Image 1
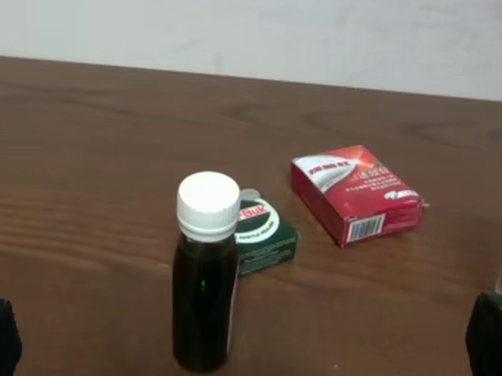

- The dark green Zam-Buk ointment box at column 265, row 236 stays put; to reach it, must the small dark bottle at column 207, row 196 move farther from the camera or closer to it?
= farther
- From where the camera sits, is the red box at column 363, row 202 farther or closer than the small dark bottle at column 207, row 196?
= farther
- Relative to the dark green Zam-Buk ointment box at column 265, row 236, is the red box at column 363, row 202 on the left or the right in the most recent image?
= right
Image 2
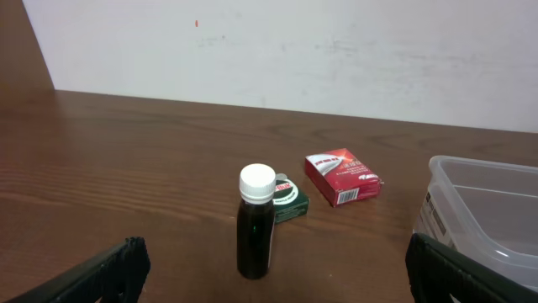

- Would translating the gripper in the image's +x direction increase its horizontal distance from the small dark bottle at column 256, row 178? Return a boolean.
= true
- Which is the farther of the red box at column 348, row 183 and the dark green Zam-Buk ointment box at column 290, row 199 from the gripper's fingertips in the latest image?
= red box
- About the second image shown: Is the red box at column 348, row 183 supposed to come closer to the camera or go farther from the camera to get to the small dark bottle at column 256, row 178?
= closer
